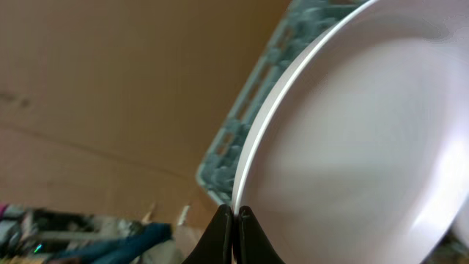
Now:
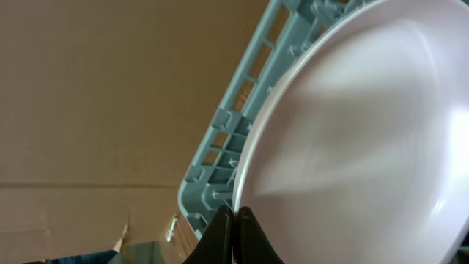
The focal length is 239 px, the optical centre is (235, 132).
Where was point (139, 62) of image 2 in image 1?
[184, 87]
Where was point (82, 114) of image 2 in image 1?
[148, 114]
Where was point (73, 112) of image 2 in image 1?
[144, 112]
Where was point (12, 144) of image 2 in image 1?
[109, 126]
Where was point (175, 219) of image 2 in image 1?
[188, 206]
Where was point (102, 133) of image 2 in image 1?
[155, 127]
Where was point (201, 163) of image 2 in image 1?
[215, 153]
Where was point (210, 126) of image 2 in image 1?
[222, 127]
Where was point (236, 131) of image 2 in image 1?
[240, 134]
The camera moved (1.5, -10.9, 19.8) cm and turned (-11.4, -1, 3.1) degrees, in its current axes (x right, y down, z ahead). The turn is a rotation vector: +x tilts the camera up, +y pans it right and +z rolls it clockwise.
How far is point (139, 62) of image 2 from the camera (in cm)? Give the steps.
Same point in image 1: (184, 87)
Lens distortion: small
With the camera's turn undone = (184, 87) rotated by (11.4, 1, -3.1) degrees = (182, 38)
Disparity in x = 182 - 139 = 43 px
Pixels from centre = 182 - 235 = -53 px
Depth = (focal length × move right - pixels from centre × move ahead) / disparity = (239 × 1.5 - (-53) × 19.8) / 43 = (358.5 - (-1049.4)) / 43 = 1407.9 / 43 = 32.7 cm
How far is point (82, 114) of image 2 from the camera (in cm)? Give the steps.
Same point in image 1: (148, 114)
Lens distortion: small
With the camera's turn undone = (148, 114) rotated by (11.4, 1, -3.1) degrees = (148, 70)
Disparity in x = 148 - 82 = 66 px
Pixels from centre = 148 - 235 = -87 px
Depth = (focal length × move right - pixels from centre × move ahead) / disparity = (239 × 1.5 - (-87) × 19.8) / 66 = (358.5 - (-1722.6)) / 66 = 2081.1 / 66 = 31.5 cm
